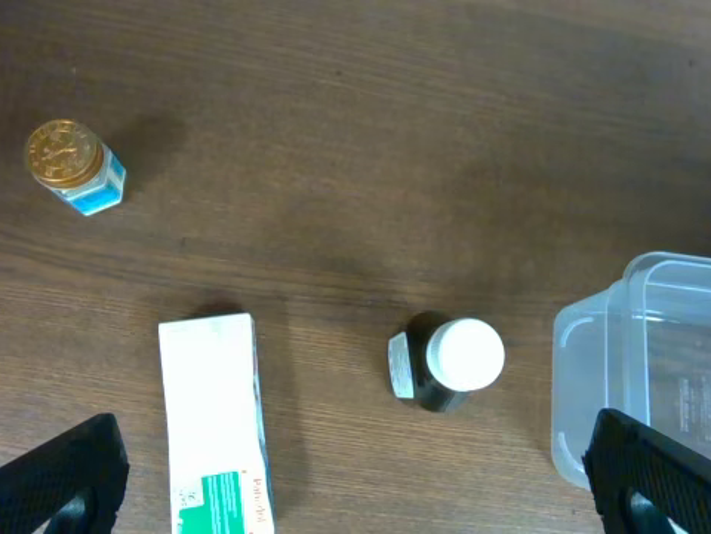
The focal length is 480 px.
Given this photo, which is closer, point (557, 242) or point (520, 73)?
point (557, 242)

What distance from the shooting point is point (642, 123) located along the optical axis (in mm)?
377

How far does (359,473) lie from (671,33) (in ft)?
1.435

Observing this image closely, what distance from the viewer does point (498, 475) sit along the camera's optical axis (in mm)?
296

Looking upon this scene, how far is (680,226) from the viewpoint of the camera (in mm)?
356

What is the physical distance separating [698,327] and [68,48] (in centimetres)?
48.9

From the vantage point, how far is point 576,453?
0.266m

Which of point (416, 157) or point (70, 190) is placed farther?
point (416, 157)

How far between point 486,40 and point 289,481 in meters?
0.353

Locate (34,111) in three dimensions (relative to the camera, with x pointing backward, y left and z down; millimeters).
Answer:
(-327, 218, -105)

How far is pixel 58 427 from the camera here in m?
0.277

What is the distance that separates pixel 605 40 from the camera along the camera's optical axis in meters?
0.395

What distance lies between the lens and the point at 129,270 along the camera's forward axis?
1.002 ft

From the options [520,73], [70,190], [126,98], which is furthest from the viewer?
[520,73]

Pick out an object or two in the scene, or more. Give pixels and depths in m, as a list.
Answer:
- small gold-capped jar (71, 165): 0.268 m
- white cap (456, 361): 0.200 m

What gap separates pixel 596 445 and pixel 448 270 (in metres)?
0.238

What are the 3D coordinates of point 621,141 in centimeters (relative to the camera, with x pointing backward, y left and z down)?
(-37.1, -20.8, -9.8)

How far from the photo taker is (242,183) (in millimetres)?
329
